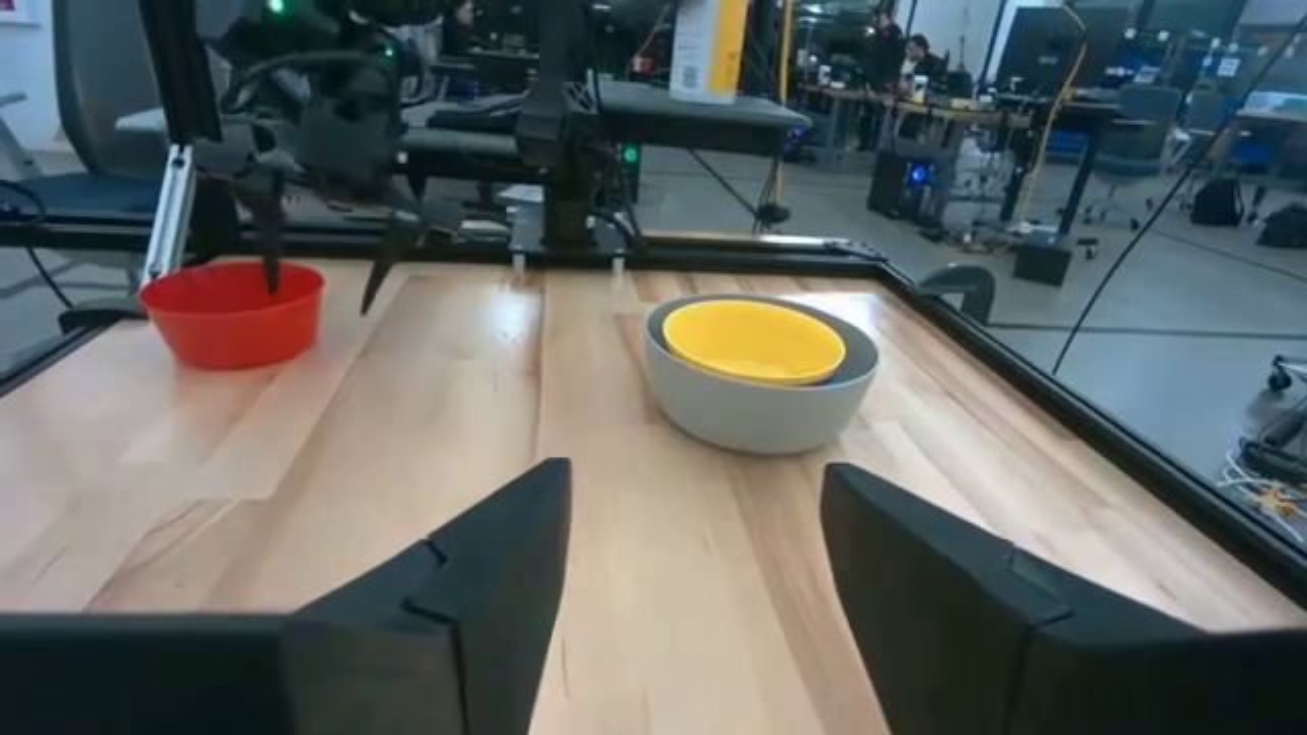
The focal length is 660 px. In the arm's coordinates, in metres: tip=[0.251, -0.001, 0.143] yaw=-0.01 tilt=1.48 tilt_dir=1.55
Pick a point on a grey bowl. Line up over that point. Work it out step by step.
Grey bowl: pixel (760, 405)
Spot straight below the gripper: below the picture
Gap right in the picture ≈ 0.067 m
Gap up in the picture ≈ 0.260 m
Picture right, in the arm's axes = (cos(yaw), sin(yaw)) = (cos(-0.01), sin(-0.01)) = (1.000, -0.010)
Picture up, in the arm's axes = (-sin(yaw), cos(yaw)) = (0.010, 1.000)
Move = gap right × picture right + gap up × picture up = 0.067 × (1.000, -0.010) + 0.260 × (0.010, 1.000) = (0.070, 0.259) m
Target = tip + move = (0.251, -0.001) + (0.070, 0.259) = (0.321, 0.258) m
Distance to move = √(0.070² + 0.259²) = 0.268 m
Lined up to begin with (within 0.02 m)? 0.268 ≥ 0.02, so no
